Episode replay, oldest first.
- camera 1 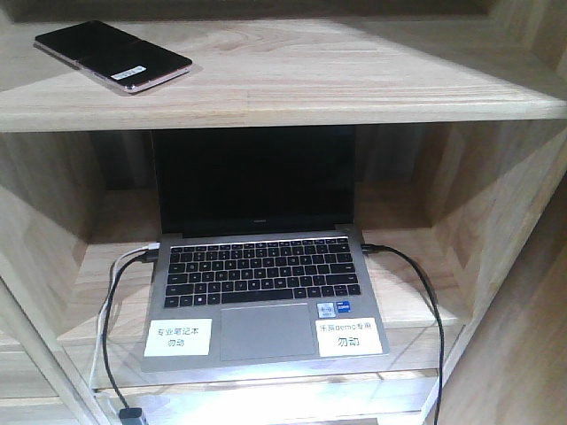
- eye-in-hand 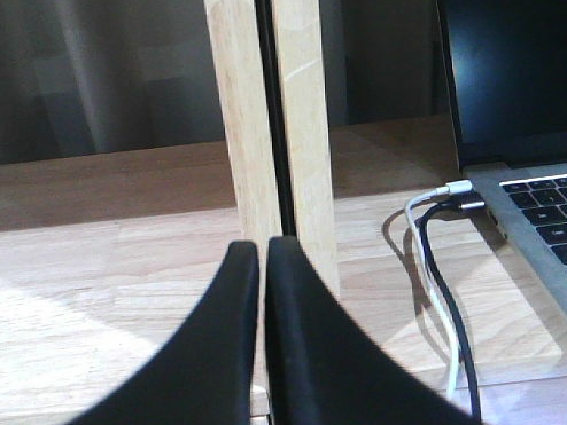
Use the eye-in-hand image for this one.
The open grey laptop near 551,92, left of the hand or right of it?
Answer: right
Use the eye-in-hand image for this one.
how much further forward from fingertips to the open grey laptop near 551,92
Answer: 31.6 centimeters
